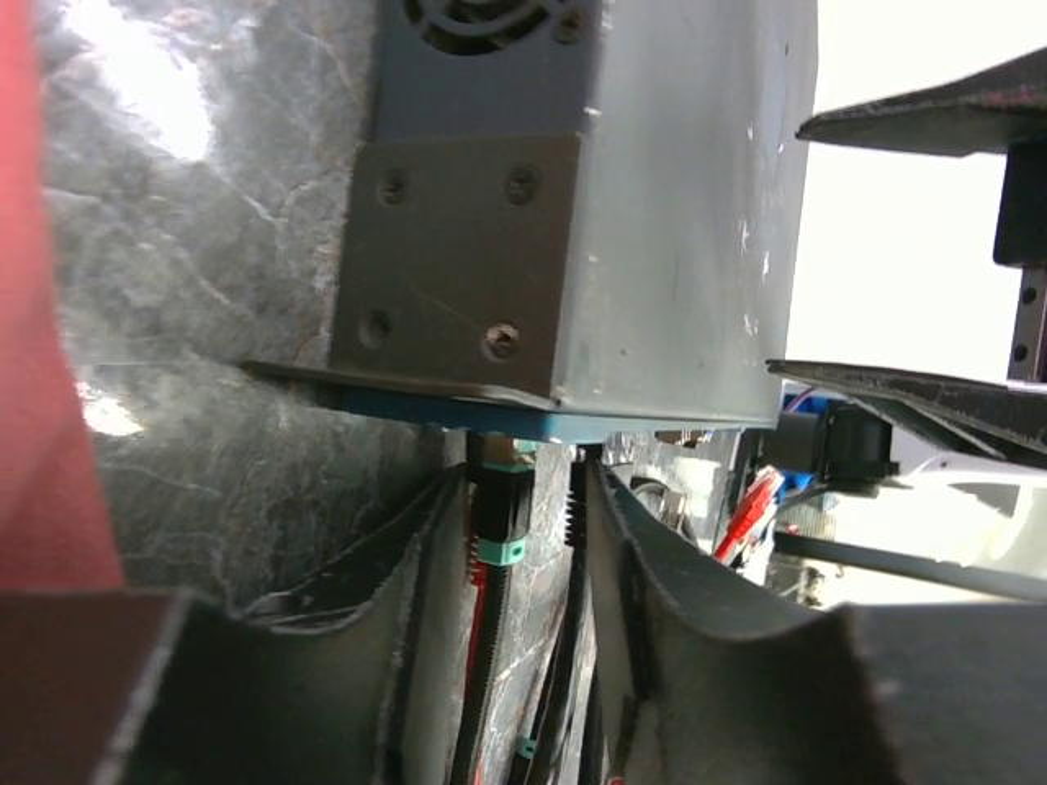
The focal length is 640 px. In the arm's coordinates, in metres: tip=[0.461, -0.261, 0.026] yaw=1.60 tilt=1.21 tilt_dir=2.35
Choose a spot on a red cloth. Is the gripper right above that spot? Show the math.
Red cloth: at (56, 535)
Going straight down, the gripper lands at: (525, 475)
Gap right in the image ≈ -0.091 m
Gap up in the image ≈ 0.017 m, after correcting for the viewing angle (in raw pixels, the point is below the landing spot)
Image right, in the arm's axes = (cos(yaw), sin(yaw)) = (cos(1.60), sin(1.60)) = (-0.029, 1.000)
Image up, in the arm's axes = (-sin(yaw), cos(yaw)) = (-1.000, -0.029)
Move = gap right × image right + gap up × image up = -0.091 × (-0.029, 1.000) + 0.017 × (-1.000, -0.029) = (-0.014, -0.091) m
Target = tip + move = (0.461, -0.261) + (-0.014, -0.091) = (0.447, -0.352) m
Distance to move = √((-0.014)² + (-0.091)²) = 0.092 m
Lined up (within 0.02 m)? 0.092 ≥ 0.02, so no
